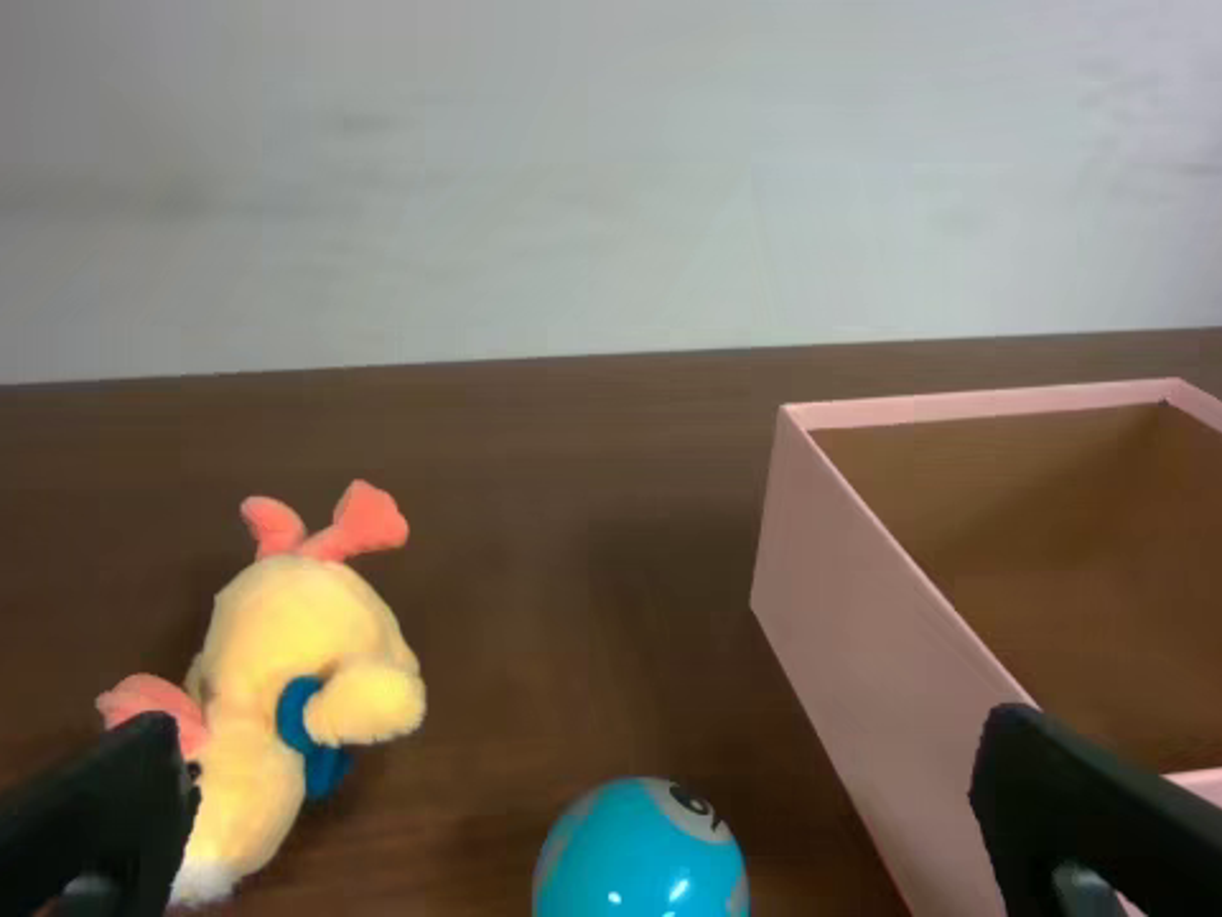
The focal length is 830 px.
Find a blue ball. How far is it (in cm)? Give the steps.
Position in the image: (642, 854)
Endpoints: (543, 846), (737, 846)
Span in pixels = 737 - 543 = 194 px
Actual span: about 5.1 cm
Depth = focal length * actual span / span in pixels = 830 * 5.1 / 194 = 21.8 cm
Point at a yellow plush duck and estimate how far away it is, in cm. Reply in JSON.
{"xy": [301, 678], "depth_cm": 26.7}
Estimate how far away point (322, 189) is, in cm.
55.5
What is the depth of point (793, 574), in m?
0.33
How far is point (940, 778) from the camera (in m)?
0.23
